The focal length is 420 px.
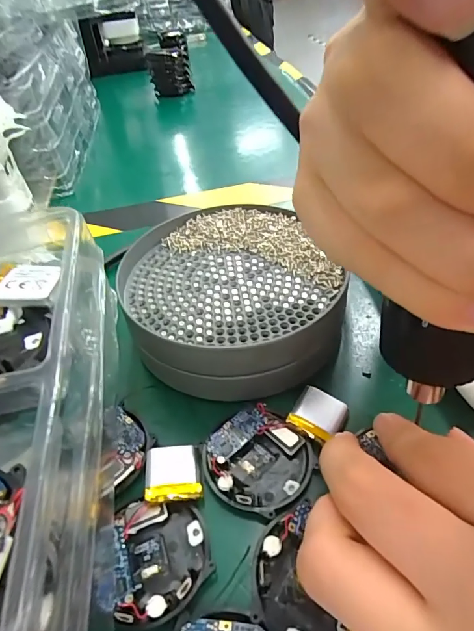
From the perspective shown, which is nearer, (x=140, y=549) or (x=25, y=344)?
(x=25, y=344)

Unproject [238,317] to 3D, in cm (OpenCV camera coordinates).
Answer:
(0.1, 0.1, 19.6)

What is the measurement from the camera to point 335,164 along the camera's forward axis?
0.103m

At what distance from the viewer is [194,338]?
18.9cm

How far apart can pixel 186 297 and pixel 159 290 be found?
0.016 meters

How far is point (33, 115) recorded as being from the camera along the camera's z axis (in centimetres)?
31.6

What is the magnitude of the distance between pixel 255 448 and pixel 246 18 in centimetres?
179.3

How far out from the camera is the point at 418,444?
13.4 cm

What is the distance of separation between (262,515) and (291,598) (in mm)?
26

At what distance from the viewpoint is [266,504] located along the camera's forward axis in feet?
0.519

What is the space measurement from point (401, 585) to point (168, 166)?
0.826m

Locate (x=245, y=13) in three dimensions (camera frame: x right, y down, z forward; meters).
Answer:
(0.031, -1.140, 1.529)

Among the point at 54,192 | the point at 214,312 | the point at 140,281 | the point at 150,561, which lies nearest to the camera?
the point at 150,561

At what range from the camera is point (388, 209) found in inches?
3.47

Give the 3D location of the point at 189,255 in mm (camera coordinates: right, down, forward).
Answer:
(-27, -34, 234)

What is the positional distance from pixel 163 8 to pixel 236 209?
0.808 meters

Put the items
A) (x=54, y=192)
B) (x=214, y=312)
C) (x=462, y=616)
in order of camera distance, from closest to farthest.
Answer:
1. (x=462, y=616)
2. (x=214, y=312)
3. (x=54, y=192)

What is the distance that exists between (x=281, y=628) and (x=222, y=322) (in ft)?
0.373

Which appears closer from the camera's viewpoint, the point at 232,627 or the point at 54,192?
the point at 232,627

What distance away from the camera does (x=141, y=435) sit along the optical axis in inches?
7.10

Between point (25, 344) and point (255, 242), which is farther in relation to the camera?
point (255, 242)

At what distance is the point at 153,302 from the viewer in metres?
0.209

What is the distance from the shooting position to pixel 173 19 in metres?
0.835
